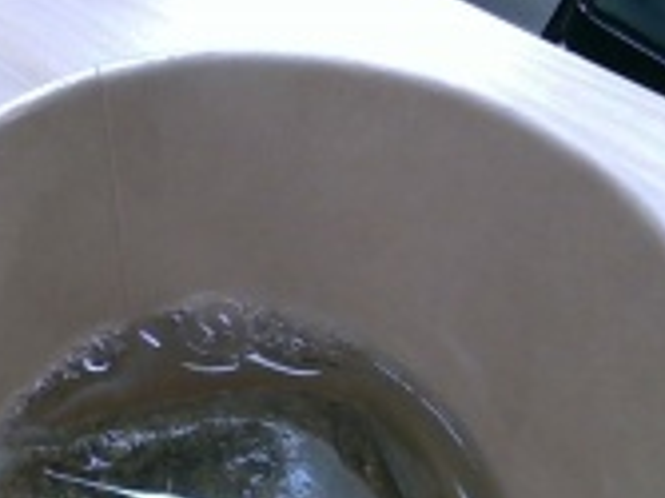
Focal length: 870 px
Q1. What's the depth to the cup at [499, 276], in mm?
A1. around 104 mm

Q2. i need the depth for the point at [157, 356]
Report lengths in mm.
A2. around 130 mm

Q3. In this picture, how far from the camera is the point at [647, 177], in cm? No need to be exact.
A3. around 32 cm

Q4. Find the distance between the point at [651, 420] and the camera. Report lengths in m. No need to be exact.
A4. around 0.09 m

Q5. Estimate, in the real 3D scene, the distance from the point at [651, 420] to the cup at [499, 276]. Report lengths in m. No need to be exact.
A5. around 0.02 m

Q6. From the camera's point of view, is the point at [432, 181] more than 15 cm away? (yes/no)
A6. no

